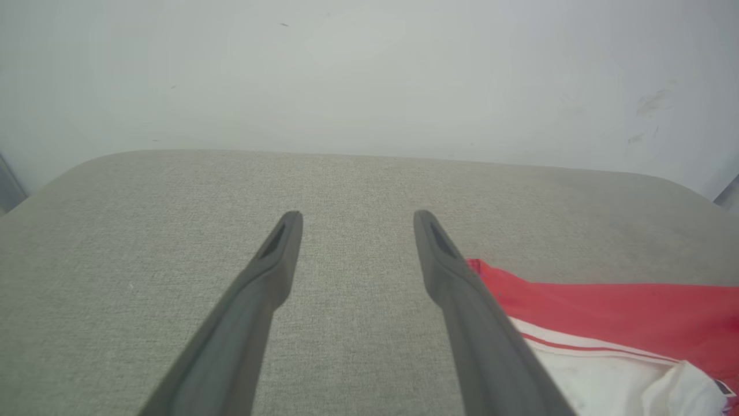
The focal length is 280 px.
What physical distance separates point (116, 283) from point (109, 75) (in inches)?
18.75

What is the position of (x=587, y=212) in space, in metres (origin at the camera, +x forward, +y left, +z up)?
(0.375, -0.296, -0.021)

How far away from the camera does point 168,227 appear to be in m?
0.272

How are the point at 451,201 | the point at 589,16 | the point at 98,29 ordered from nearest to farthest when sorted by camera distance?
1. the point at 451,201
2. the point at 98,29
3. the point at 589,16

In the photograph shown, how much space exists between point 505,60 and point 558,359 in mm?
536

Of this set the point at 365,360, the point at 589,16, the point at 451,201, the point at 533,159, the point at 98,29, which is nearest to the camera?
the point at 365,360

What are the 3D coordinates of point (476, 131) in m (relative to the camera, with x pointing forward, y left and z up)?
(0.636, -0.242, 0.149)

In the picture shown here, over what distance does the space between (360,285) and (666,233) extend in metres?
0.420

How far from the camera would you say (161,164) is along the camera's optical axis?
1.257 ft

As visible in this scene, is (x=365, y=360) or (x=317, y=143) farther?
(x=317, y=143)

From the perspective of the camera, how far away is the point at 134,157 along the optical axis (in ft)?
1.315

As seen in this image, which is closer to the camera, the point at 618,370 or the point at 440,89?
the point at 618,370

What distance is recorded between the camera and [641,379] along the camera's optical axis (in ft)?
0.677

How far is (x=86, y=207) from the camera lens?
11.41 inches

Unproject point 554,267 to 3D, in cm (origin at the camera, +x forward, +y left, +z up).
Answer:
(27.9, -18.6, -7.0)

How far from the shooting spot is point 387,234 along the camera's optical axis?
292 millimetres

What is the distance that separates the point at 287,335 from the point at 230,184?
0.710 feet

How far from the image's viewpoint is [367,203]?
33.5 cm

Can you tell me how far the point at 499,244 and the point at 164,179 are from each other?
15.73 inches

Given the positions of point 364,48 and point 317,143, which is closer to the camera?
point 364,48

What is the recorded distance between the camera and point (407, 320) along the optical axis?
218mm

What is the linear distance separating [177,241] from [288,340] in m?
0.149

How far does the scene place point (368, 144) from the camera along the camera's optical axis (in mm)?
622
